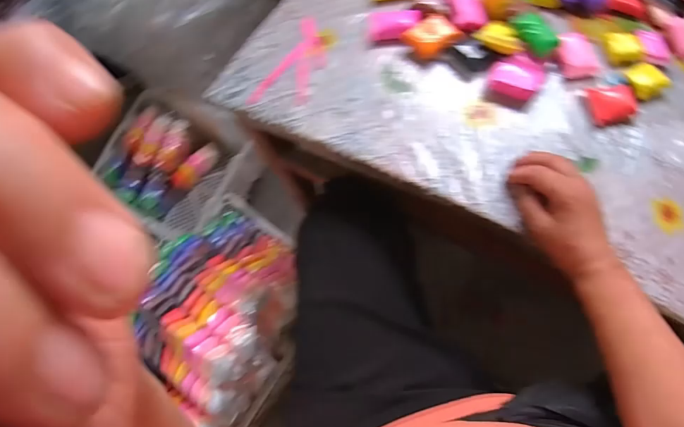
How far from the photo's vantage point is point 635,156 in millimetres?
421

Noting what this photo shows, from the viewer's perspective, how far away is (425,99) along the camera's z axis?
493 millimetres

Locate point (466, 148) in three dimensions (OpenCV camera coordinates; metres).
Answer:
(0.133, -0.074, 0.461)

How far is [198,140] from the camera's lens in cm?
127.0

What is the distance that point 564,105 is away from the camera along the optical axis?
46.0 cm

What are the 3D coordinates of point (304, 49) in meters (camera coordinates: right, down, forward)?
(-0.057, -0.219, 0.555)

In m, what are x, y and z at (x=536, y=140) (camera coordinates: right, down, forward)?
(0.213, -0.088, 0.449)

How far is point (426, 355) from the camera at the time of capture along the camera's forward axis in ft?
1.536

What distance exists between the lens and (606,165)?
16.60 inches

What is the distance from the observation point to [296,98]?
0.531m

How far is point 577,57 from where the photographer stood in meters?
0.460

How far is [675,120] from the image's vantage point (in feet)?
1.424

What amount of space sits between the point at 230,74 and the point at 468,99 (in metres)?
0.319
